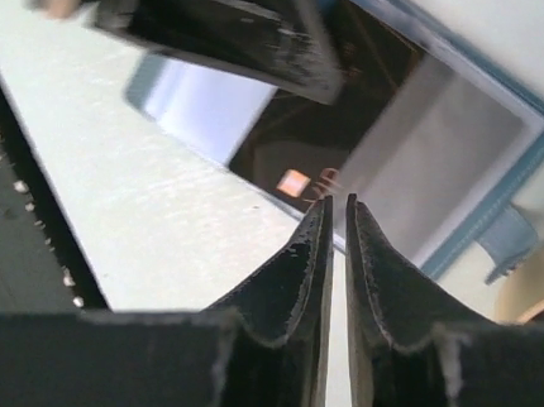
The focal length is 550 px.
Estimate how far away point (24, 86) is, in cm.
25.2
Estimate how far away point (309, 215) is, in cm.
13.1
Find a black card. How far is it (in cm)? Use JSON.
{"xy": [300, 142], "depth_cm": 22.4}
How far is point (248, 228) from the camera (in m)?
0.252
